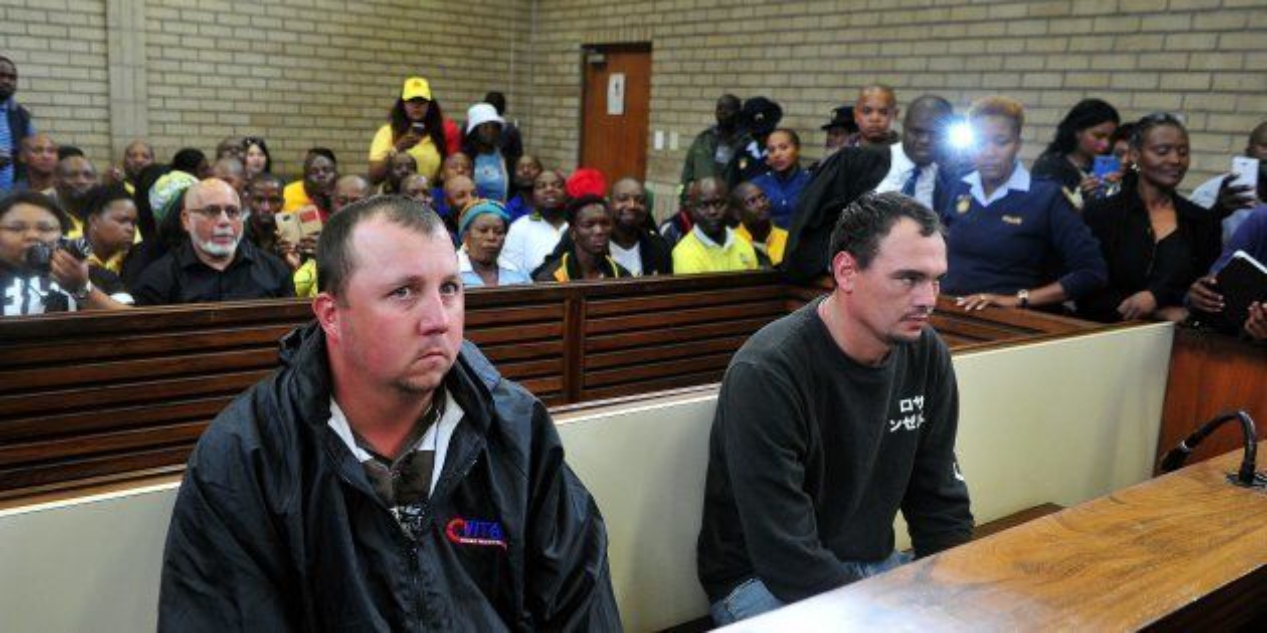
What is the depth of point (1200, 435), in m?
1.960
